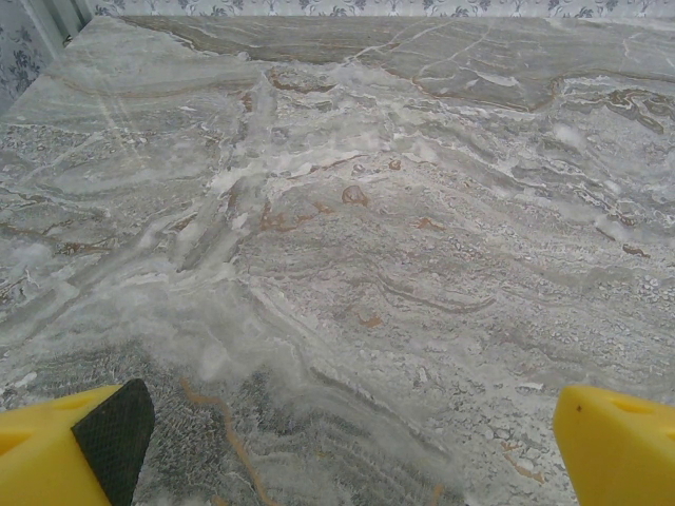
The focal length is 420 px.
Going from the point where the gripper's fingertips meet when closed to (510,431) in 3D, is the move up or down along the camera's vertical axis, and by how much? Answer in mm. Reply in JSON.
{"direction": "down", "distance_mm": 29}

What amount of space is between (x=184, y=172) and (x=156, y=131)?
1.89 inches

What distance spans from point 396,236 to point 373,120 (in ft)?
0.32

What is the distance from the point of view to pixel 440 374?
162mm

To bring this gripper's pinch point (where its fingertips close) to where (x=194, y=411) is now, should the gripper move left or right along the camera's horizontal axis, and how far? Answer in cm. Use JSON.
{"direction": "left", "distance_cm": 5.7}

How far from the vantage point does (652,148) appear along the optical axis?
9.61 inches

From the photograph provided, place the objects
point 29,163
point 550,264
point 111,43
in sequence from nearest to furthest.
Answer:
1. point 550,264
2. point 29,163
3. point 111,43

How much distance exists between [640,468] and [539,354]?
0.10m

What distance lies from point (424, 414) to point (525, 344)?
53 millimetres

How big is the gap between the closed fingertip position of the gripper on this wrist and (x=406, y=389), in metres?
0.07

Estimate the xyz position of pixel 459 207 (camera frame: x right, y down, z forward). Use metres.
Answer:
(0.061, -0.024, 0.217)

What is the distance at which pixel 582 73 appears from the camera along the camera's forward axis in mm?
296

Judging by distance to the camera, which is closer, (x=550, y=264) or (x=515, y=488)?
(x=515, y=488)

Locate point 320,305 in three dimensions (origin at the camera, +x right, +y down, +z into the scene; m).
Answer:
(-0.010, 0.023, 0.182)

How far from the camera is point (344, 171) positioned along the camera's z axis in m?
0.23

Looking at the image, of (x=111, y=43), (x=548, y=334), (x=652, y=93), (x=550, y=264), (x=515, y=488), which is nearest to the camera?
(x=515, y=488)

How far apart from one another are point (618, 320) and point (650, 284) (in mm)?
29

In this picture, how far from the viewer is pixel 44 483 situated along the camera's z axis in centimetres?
6.4

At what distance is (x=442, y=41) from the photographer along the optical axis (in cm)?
32.8

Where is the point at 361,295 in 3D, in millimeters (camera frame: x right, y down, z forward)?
(8, 19, 185)

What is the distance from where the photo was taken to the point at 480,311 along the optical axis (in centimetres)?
17.9

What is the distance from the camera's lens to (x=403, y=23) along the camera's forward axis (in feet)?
1.14

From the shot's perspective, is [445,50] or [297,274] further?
[445,50]

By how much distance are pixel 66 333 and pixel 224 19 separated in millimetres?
302

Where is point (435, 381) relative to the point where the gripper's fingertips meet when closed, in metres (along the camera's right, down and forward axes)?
(0.034, 0.014, 0.067)

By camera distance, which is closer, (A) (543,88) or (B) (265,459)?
(B) (265,459)

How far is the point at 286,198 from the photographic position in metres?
0.22
